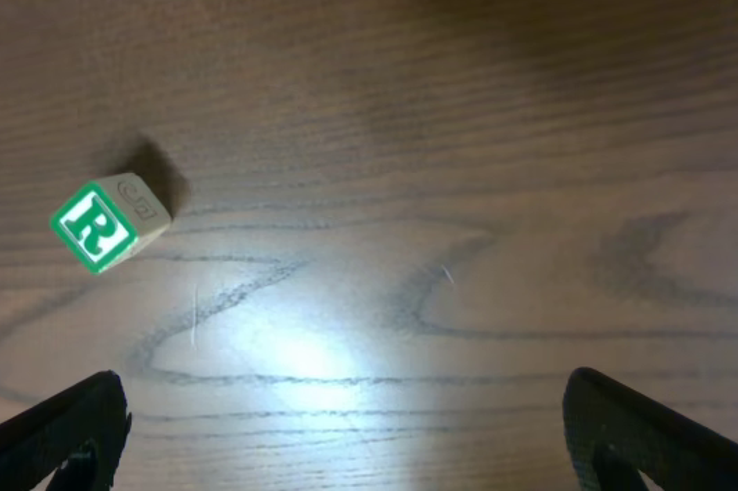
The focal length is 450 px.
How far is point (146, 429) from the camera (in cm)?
24.2
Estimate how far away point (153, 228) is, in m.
0.192
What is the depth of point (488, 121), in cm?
18.4
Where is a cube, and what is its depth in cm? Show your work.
Position in the image: (112, 219)
Opposite edges: (71, 251), (148, 188)
Size in the image = sqrt((148 - 71)^2 + (251 - 188)^2) = 99 px
Real size ≈ 4.1 cm
Distance from the camera = focal length * real size / size in the image = 450 * 4.1 / 99 = 18.6 cm
